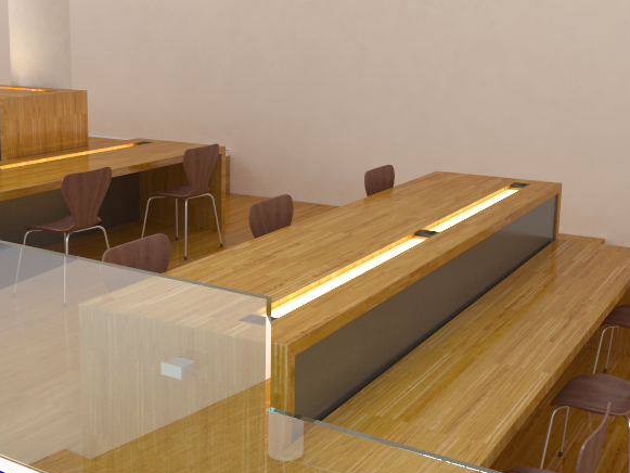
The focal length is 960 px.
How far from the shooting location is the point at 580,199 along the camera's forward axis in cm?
686

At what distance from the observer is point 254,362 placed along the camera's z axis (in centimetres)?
266

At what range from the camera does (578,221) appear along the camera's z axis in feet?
22.6

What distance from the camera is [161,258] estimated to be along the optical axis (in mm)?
3649

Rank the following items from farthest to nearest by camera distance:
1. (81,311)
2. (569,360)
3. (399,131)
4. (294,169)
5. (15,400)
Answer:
(294,169) → (399,131) → (569,360) → (15,400) → (81,311)

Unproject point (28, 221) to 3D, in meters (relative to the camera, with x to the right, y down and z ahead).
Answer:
(-1.82, -0.09, 6.11)

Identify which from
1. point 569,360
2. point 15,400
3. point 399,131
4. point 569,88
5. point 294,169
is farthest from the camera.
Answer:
point 294,169

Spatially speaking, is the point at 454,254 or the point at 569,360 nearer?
the point at 569,360

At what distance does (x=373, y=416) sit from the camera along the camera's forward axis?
3.04 m

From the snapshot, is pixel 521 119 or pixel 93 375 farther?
pixel 521 119

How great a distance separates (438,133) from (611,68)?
134cm

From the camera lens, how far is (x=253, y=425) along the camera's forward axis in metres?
2.70

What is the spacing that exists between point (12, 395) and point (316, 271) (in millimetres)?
1133

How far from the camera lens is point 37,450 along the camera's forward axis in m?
3.23

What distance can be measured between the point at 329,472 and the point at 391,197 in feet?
8.27

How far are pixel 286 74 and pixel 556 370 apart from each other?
15.7ft

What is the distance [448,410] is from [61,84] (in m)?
4.71

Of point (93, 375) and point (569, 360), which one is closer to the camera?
point (93, 375)

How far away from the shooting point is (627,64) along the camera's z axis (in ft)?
21.4

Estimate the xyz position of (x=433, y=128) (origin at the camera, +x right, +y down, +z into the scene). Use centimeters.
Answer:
(90, -82, 728)

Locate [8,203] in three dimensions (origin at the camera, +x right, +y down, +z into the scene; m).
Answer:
(-1.90, -0.21, 5.93)

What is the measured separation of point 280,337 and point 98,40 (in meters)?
6.45

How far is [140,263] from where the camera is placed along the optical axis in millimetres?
3557
